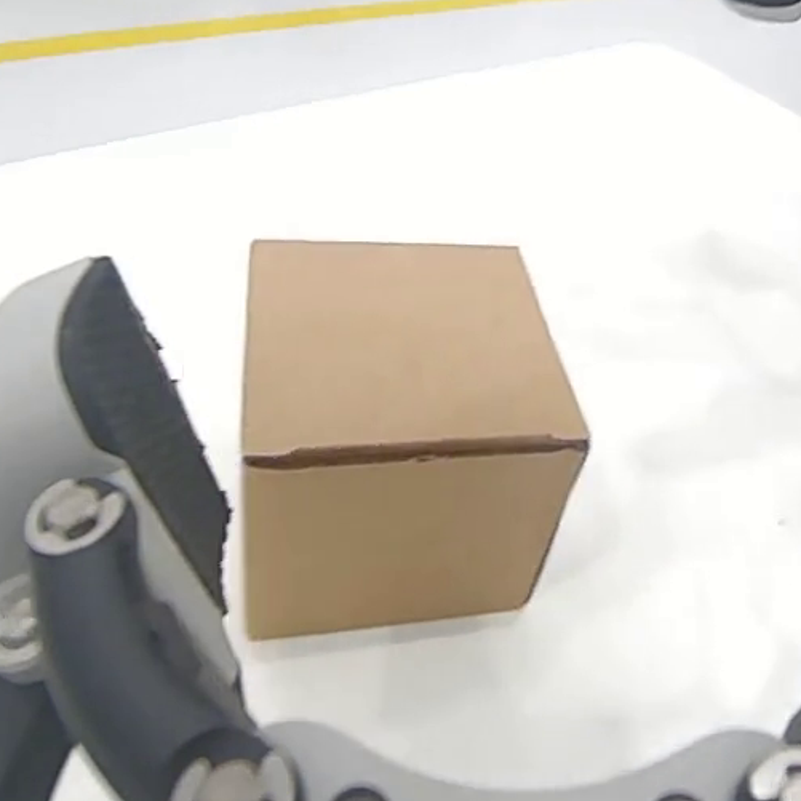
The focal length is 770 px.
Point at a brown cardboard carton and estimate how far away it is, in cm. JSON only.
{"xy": [418, 442], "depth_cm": 17.4}
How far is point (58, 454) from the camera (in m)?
0.079
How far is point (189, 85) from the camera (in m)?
1.718
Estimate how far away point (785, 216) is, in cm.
46.2
